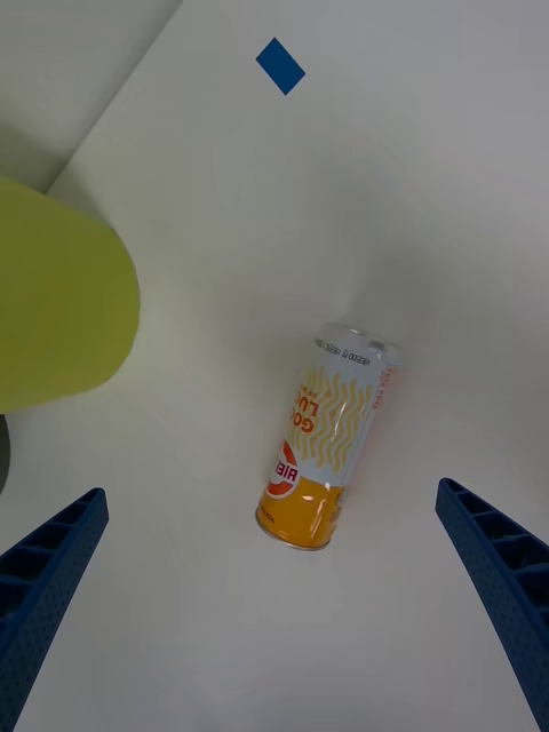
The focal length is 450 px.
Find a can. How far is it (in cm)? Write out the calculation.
Position in the image: (327, 452)
Opposite edges: (284, 542), (362, 333)
Size in the image = √((362 - 284)² + (542 - 333)²) = 223 px
Physical size ≈ 13.2 cm
Depth = focal length · physical size / size in the image = 450 · 13.2 / 223 = 26.6 cm
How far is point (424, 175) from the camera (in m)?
0.276
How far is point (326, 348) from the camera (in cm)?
25.5
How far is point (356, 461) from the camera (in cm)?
26.5
